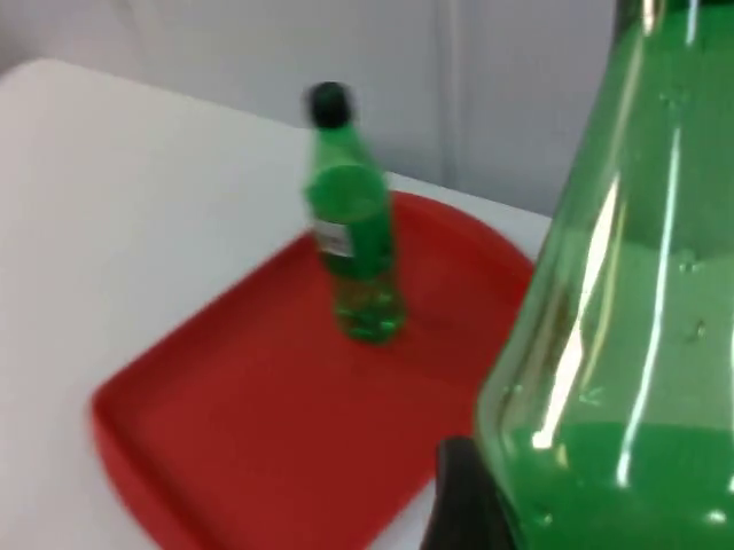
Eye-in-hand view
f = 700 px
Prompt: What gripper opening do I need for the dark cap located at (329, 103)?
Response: Approx. 0.027 m.

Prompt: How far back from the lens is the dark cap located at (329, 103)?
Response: Approx. 0.435 m.

